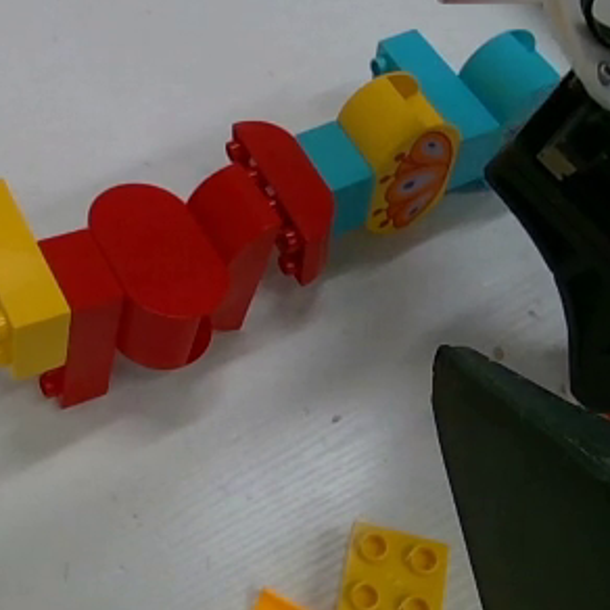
If you numbered the red block at (159, 253) and the yellow brick at (391, 592) from right to left, which would get number 1: the yellow brick at (391, 592) or the red block at (159, 253)? Format: JSON
Answer:
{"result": "the yellow brick"}
Would shifting the yellow brick at (391, 592) a little to the right in the picture bring it closer to the red block at (159, 253) there? Format: JSON
Answer:
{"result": "no"}
